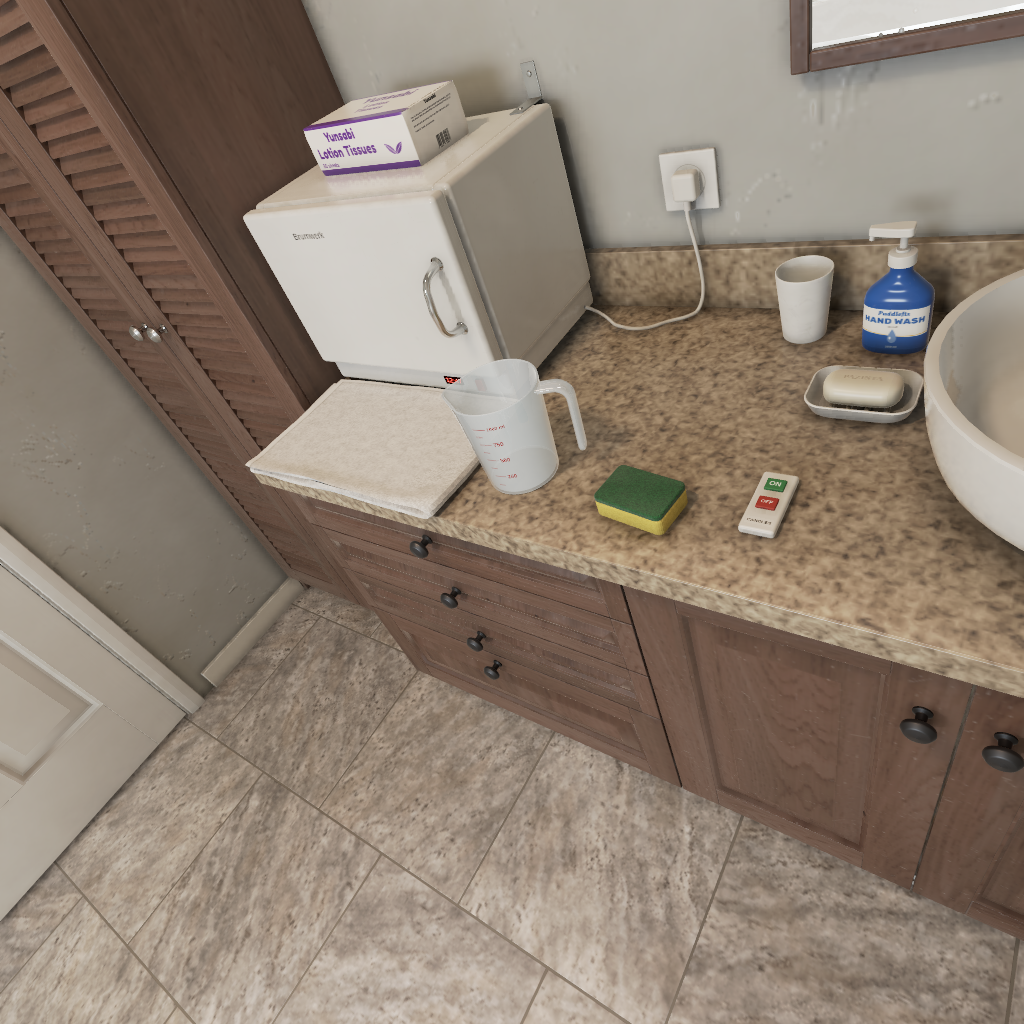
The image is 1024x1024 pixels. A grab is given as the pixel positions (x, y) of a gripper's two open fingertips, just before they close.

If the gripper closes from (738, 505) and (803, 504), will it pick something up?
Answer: Yes

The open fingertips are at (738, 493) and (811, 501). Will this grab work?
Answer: Yes

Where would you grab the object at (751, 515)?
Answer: [[742, 501], [797, 511]]

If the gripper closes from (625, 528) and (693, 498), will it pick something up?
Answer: Yes

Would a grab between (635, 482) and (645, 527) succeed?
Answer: No

